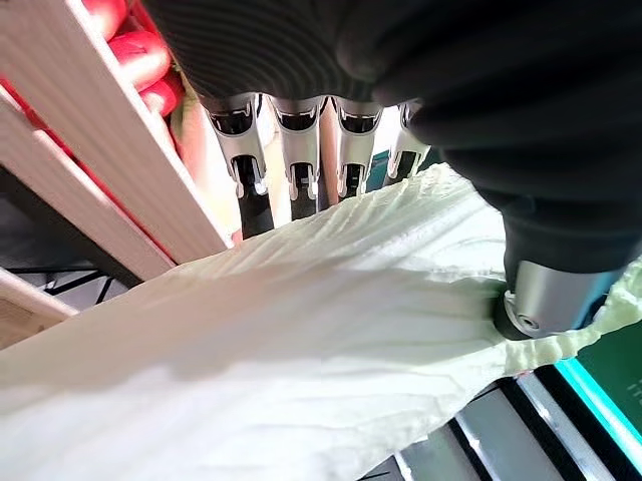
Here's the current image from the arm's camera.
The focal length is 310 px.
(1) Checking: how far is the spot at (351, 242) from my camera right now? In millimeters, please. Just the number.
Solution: 119
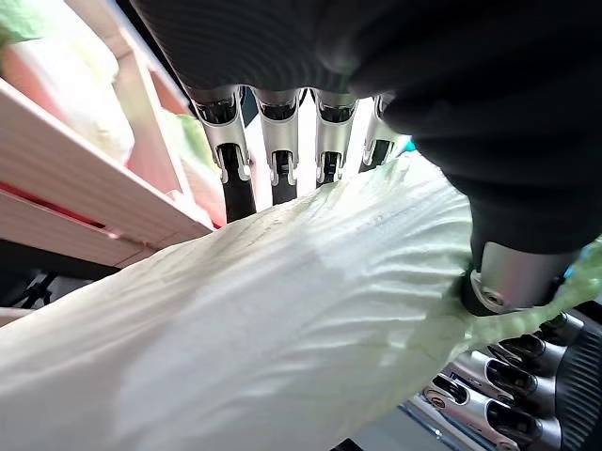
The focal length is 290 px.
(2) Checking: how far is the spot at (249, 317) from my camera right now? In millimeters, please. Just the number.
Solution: 94
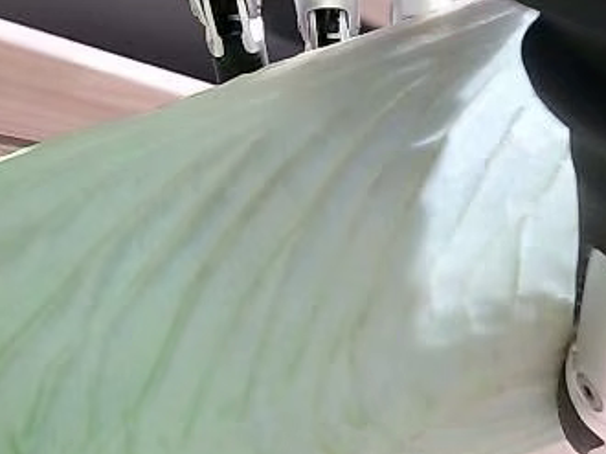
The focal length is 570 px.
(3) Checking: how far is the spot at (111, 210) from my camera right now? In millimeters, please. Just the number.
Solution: 127
